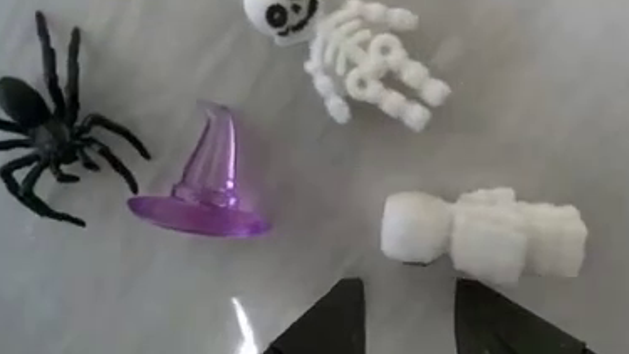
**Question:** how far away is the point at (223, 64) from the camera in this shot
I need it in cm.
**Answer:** 9.6 cm

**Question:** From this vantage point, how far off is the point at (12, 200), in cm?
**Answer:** 10.1 cm

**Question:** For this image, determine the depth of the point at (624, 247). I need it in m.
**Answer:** 0.107 m

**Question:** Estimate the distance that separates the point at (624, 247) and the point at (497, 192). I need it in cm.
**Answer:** 3.2 cm

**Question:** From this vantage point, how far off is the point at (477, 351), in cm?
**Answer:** 8.6 cm

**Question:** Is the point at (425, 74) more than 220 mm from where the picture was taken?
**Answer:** Nope

